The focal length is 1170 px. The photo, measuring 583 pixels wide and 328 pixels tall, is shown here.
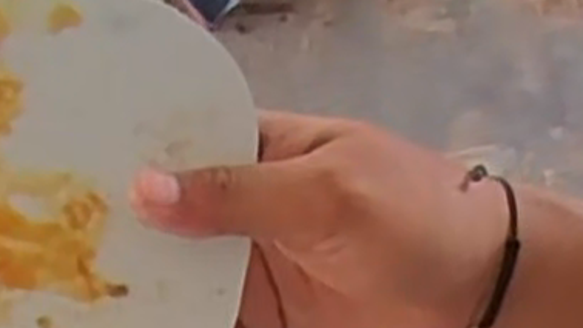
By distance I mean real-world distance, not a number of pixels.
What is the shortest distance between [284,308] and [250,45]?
4.349 ft

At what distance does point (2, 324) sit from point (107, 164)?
5.6 centimetres

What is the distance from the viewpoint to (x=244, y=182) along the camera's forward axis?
33.1 cm

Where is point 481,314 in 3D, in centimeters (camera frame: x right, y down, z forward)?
(5.9, 4.7, 36.6)

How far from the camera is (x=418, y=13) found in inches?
69.75

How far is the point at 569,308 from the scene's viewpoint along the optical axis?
1.238ft

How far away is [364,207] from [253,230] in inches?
1.27

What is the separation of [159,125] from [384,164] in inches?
2.65

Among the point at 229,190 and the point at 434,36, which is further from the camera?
the point at 434,36

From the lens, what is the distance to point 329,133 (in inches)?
13.60

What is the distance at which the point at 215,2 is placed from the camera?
5.460 feet

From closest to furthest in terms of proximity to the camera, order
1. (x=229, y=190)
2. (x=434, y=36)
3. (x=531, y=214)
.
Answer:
(x=229, y=190)
(x=531, y=214)
(x=434, y=36)

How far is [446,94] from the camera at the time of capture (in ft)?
5.568

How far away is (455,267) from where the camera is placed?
345mm

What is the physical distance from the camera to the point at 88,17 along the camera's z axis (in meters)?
0.342

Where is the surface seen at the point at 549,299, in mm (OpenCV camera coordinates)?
(81, 43, 373)

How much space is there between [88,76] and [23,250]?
0.179 feet

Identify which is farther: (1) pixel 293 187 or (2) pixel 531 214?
(2) pixel 531 214

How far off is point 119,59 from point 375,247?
0.094 m

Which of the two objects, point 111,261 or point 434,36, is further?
point 434,36

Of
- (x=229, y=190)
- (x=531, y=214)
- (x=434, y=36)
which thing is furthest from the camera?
(x=434, y=36)

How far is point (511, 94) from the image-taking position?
1.708 meters

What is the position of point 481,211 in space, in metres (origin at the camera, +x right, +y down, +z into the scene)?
(0.057, 0.014, 0.352)
